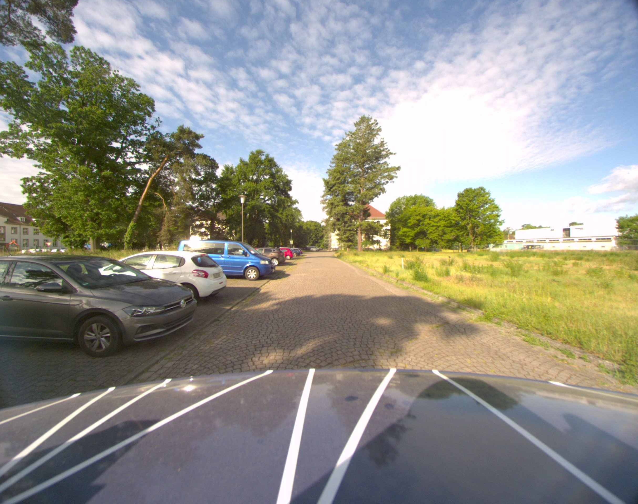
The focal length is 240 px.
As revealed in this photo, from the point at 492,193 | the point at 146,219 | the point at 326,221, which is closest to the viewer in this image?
the point at 146,219

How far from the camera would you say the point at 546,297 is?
24.4 ft

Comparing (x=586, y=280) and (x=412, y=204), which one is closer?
(x=586, y=280)

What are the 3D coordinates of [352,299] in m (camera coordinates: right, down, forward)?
(1.08, 1.53, 7.81)

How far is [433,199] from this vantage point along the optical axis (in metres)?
73.3

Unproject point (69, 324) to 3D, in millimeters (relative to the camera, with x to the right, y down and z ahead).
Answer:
(-3491, 1018, 3286)

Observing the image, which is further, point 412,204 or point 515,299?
point 412,204

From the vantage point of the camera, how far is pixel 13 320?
3.31 m

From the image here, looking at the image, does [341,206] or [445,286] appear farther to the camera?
[341,206]

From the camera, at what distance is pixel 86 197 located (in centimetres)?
3009

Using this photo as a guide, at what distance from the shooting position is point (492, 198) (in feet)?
136

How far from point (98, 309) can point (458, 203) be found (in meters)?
46.3

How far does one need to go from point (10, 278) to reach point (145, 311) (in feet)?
6.75

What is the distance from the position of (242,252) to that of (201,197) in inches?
1581

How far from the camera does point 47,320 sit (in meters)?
3.33

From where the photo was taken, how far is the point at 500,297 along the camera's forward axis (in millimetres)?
7546

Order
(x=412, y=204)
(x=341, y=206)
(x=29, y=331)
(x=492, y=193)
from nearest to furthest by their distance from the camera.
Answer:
(x=29, y=331) < (x=492, y=193) < (x=341, y=206) < (x=412, y=204)

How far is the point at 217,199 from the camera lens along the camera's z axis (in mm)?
48454

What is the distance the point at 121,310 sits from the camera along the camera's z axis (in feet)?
11.4

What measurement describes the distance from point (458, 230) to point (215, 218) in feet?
154

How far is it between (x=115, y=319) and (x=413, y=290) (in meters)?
8.86

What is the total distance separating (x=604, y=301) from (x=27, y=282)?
1362 cm

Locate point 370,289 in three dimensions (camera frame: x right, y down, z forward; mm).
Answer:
(2061, 1505, 9645)
